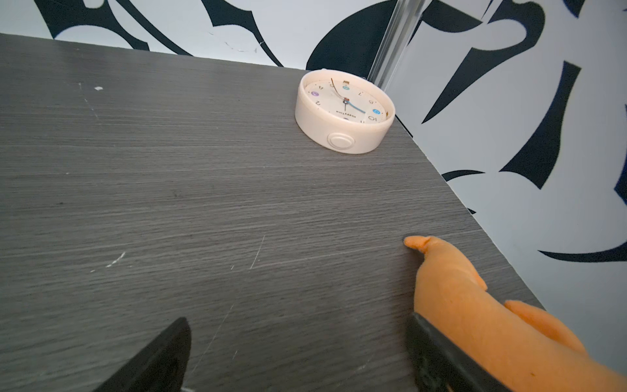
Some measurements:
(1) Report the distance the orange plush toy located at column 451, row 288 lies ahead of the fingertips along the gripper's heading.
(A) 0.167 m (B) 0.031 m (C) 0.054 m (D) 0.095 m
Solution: (B)
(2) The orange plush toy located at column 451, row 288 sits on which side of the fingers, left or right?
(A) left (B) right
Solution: (B)
